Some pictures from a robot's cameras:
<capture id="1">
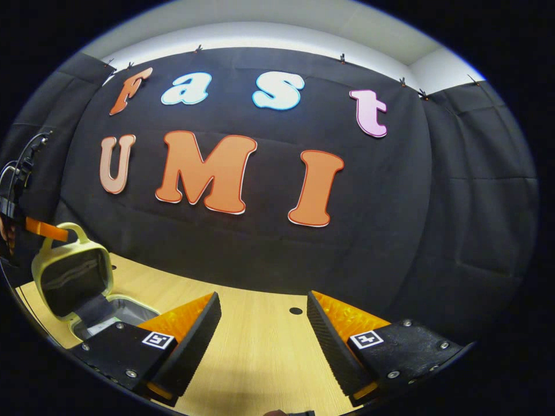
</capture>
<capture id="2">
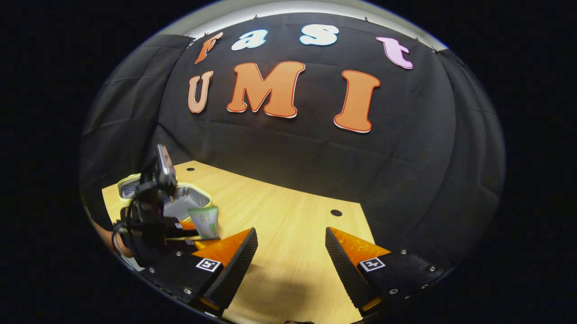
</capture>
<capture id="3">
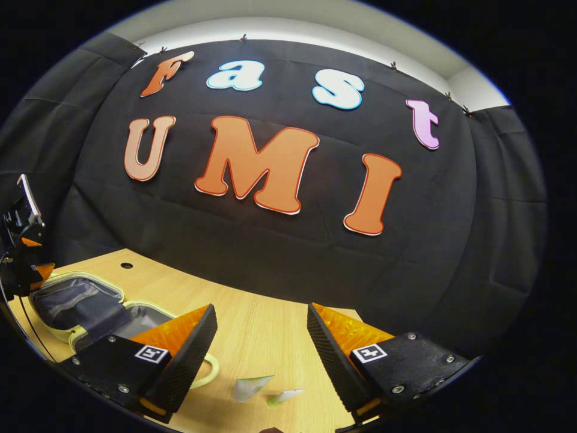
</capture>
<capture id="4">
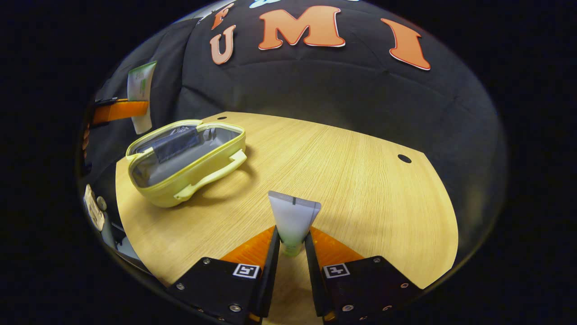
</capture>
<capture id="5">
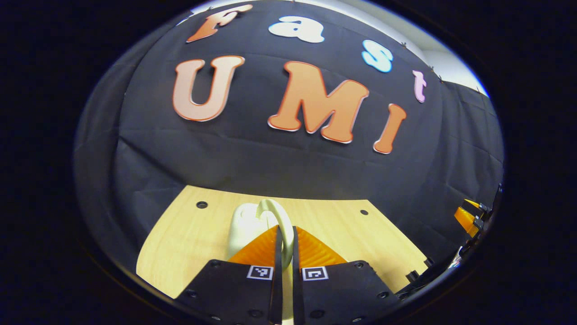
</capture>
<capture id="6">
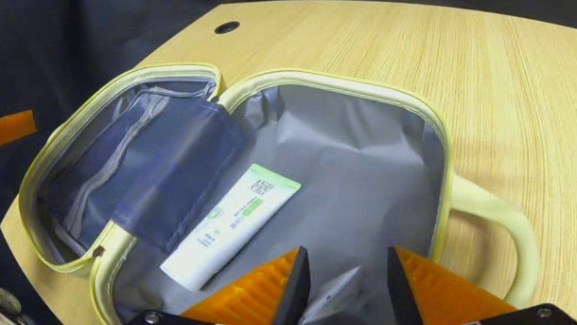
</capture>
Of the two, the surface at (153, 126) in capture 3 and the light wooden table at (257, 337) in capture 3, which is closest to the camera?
The light wooden table at (257, 337) in capture 3.
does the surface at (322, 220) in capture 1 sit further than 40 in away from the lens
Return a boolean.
False
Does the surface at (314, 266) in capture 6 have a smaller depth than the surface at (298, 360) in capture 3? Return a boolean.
True
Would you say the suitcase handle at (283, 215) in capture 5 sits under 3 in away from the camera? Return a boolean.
False
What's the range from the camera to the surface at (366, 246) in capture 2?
Approx. 3.7 in.
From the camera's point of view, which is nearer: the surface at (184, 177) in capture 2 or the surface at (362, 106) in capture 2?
The surface at (362, 106) in capture 2.
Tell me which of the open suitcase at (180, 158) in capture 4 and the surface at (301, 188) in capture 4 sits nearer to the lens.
The surface at (301, 188) in capture 4.
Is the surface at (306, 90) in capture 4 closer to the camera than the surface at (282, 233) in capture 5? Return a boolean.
False
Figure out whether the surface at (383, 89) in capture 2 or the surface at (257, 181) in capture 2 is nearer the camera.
The surface at (383, 89) in capture 2.
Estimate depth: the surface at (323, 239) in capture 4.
Approx. 4.4 in.
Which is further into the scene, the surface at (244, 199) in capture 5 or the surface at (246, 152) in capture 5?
The surface at (244, 199) in capture 5.
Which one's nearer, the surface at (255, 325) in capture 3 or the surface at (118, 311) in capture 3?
The surface at (118, 311) in capture 3.
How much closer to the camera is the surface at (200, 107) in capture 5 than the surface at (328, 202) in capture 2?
6.3 in.
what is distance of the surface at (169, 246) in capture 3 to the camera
Approx. 25.1 in.
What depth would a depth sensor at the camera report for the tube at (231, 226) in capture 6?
Approx. 10.1 in.
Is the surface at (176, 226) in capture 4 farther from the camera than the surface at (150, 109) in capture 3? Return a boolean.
False
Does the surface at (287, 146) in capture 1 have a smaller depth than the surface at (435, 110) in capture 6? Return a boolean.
False
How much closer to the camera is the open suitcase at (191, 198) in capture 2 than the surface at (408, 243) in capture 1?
9.3 in.
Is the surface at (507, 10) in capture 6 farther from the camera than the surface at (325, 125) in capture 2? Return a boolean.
False
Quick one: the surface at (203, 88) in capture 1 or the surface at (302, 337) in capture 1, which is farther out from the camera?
The surface at (203, 88) in capture 1.
